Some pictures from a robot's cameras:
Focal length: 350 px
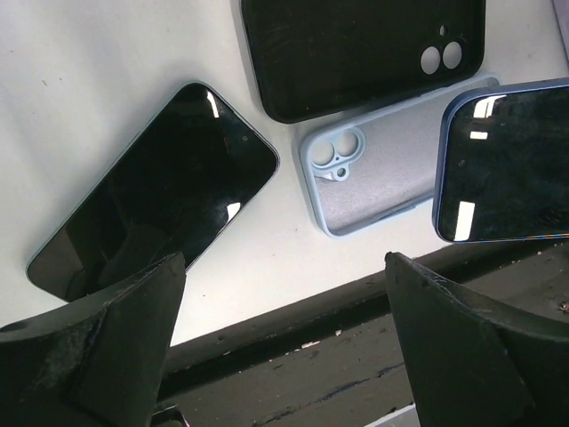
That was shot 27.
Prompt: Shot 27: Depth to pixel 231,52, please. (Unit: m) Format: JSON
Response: {"answer_m": 0.189}

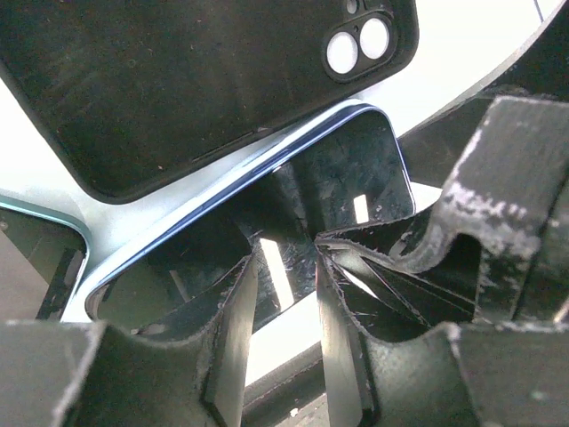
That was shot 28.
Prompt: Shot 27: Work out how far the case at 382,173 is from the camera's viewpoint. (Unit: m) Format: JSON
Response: {"answer_m": 0.242}

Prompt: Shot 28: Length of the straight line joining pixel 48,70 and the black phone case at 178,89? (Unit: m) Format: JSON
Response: {"answer_m": 0.040}

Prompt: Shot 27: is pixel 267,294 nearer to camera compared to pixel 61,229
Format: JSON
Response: {"answer": false}

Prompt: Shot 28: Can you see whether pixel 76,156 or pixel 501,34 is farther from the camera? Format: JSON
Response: {"answer": "pixel 501,34"}

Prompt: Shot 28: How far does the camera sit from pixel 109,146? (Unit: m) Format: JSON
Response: {"answer_m": 0.125}

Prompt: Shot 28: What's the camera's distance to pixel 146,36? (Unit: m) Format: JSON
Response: {"answer_m": 0.119}

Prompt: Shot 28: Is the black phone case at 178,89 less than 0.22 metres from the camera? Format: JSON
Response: {"answer": true}

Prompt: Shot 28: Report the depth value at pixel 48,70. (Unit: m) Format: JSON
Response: {"answer_m": 0.111}

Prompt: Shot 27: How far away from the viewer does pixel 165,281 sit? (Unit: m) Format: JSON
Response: {"answer_m": 0.126}

